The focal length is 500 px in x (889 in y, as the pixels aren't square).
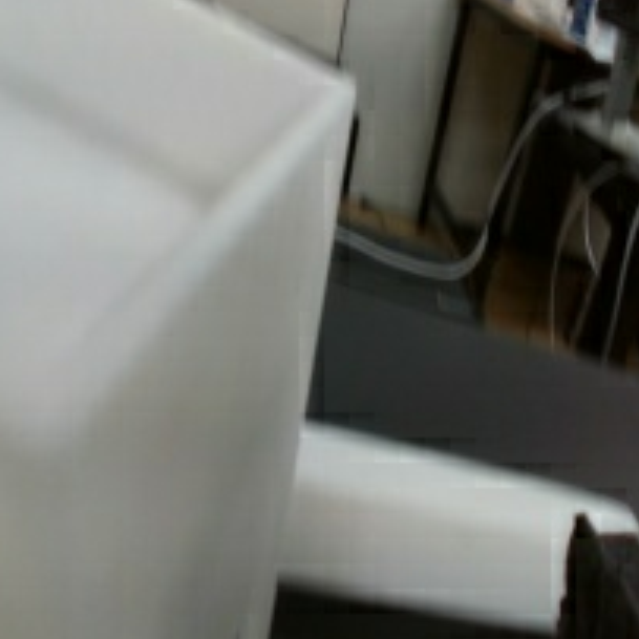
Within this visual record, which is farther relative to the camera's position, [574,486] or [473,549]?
[574,486]

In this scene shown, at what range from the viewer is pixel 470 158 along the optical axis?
8.515 ft

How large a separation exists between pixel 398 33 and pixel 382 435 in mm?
2394

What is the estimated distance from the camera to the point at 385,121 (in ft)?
8.494

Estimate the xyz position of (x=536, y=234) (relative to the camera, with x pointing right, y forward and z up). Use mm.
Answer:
(971, 2207, 214)

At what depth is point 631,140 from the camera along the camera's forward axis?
0.968m

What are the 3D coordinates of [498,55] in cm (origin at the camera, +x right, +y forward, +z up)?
(89.4, 245.6, 74.1)

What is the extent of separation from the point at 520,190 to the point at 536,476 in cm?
206.0

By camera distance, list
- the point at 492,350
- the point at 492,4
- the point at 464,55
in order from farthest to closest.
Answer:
1. the point at 464,55
2. the point at 492,4
3. the point at 492,350

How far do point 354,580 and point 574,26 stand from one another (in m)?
2.199

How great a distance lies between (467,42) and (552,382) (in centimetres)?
232.8

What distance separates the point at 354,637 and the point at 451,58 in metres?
2.513

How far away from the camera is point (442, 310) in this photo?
1.019 m

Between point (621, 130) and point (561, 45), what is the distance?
1085 mm

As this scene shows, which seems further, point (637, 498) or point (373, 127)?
point (373, 127)

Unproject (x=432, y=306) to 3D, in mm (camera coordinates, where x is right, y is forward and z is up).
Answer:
(233, 1015, 15)

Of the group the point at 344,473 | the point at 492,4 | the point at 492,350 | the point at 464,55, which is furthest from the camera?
the point at 464,55

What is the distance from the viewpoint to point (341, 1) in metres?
2.436

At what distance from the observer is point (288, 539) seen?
19.1 cm

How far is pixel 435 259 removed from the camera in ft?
3.792

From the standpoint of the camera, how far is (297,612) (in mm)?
191

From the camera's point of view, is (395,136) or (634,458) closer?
(634,458)

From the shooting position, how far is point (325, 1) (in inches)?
95.95
